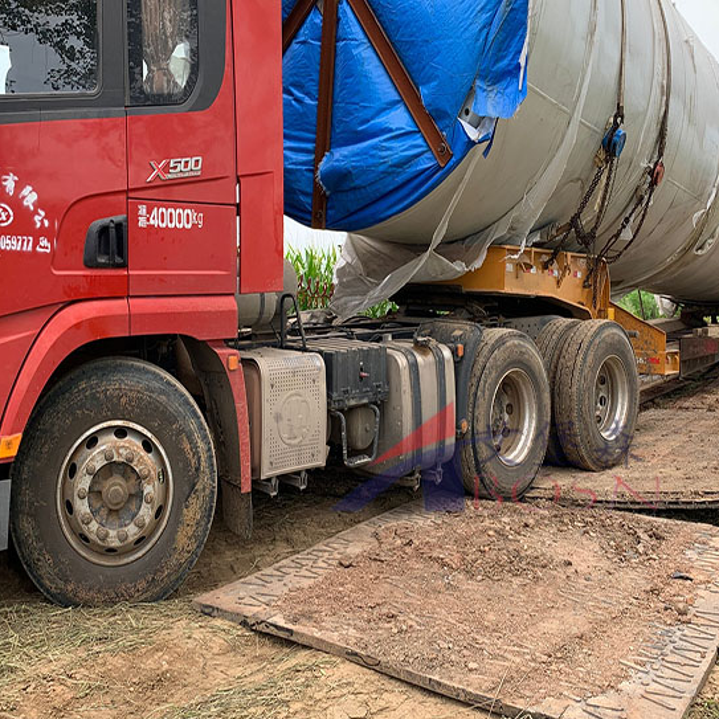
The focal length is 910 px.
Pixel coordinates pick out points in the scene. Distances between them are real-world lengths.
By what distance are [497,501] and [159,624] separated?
2.78m

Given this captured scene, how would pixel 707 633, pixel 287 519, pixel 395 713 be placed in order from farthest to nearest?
pixel 287 519, pixel 707 633, pixel 395 713

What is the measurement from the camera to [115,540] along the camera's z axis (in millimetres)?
3885

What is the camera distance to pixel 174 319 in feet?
13.4

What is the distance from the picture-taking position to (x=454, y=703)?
10.8ft

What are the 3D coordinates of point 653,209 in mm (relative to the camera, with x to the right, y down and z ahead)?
(2615, -1331, 7952)

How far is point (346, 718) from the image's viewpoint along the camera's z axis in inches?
125

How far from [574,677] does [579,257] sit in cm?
465

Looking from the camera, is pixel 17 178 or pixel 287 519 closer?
pixel 17 178

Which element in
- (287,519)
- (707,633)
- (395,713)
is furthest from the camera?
(287,519)

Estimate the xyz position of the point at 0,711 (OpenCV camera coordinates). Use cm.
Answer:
(-120, 118, 310)

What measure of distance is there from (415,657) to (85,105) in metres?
2.57

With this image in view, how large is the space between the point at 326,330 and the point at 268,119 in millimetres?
1905

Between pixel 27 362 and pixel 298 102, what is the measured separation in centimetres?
278

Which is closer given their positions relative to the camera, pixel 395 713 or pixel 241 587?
pixel 395 713

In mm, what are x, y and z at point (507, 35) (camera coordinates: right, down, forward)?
(860, -1880, 5187)

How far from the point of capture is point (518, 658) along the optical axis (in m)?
3.54

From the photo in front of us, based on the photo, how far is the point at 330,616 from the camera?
3923 mm

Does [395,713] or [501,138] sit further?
[501,138]

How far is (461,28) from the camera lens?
206 inches

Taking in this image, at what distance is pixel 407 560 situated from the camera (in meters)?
4.66

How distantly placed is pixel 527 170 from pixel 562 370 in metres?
1.60

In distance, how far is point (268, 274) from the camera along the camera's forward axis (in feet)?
14.7
